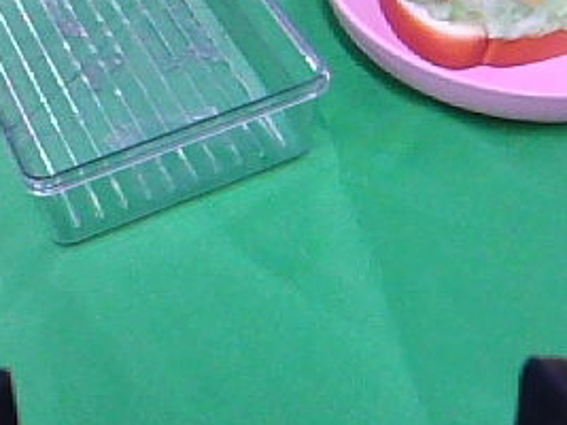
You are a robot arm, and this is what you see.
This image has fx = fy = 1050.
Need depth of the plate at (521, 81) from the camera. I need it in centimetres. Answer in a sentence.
Its depth is about 49.2 cm.
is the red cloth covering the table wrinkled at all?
the cloth is actually green, and it does have some faint creases.
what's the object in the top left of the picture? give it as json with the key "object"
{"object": "clear plastic tray"}
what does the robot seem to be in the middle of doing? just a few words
handling food, maybe a toy sandwich
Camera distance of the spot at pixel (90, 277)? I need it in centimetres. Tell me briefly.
42.9 cm or so.
